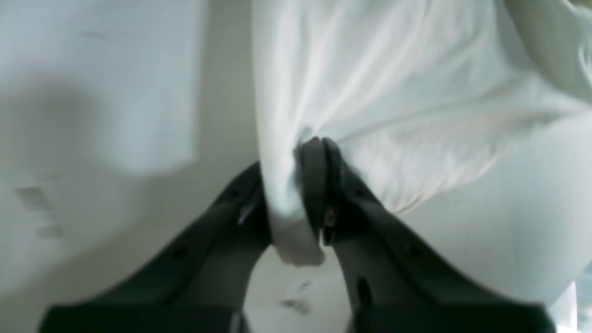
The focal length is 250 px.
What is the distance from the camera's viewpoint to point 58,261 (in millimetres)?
105

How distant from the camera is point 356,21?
124mm

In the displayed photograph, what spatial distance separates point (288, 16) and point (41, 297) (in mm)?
161

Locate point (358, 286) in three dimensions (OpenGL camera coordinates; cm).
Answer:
(1.9, -3.8, -8.2)

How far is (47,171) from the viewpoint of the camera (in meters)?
0.105

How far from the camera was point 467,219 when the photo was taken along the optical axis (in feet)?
0.468

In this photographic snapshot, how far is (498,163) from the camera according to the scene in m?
0.147

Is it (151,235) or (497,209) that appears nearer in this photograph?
(151,235)

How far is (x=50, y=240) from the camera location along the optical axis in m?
0.105

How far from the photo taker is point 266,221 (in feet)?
0.314

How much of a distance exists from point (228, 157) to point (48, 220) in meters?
0.079

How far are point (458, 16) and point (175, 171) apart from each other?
0.568ft

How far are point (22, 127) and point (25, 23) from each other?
44mm

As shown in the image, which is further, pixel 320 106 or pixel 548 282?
pixel 548 282

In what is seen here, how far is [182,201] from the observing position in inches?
4.56

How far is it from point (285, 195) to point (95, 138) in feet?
0.289

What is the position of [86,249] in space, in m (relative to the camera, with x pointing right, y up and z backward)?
(-0.093, -0.035, -0.108)

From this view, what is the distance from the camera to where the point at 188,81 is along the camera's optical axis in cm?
11.7

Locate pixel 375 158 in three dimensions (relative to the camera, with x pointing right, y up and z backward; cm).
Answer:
(3.7, 0.5, -12.4)

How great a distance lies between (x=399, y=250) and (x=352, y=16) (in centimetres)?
11.6
